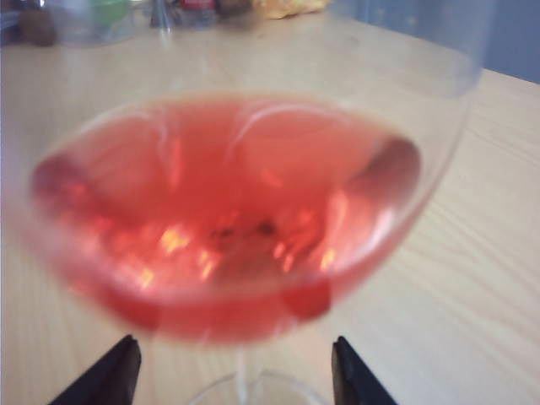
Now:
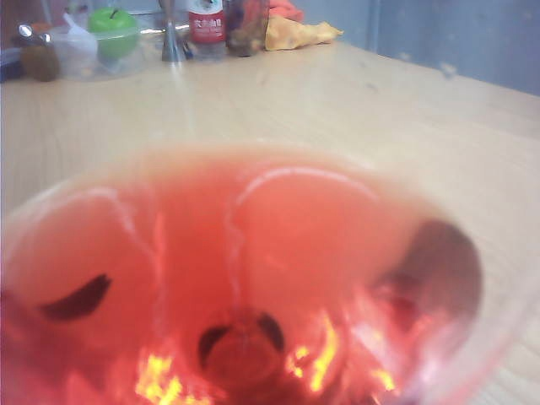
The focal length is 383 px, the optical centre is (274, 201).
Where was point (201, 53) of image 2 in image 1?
[190, 20]
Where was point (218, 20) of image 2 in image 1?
out of view
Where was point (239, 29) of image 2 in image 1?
out of view
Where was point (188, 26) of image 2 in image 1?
out of view
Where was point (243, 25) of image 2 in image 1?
out of view
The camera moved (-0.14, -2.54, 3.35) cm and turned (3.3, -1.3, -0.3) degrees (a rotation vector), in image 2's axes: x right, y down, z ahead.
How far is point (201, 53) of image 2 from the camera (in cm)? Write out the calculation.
Same point in image 1: (190, 20)
Lens distortion: small
With the camera's turn undone = (190, 20) rotated by (-3.3, 1.3, 0.3) degrees = (202, 47)
Disparity in y = 47 - 53 = -6 px, too small to triangulate
Depth ≈ 80.5 cm
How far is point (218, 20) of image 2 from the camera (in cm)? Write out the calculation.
Same point in image 1: out of view, so can't triangulate
Depth ≈ 77.9 cm
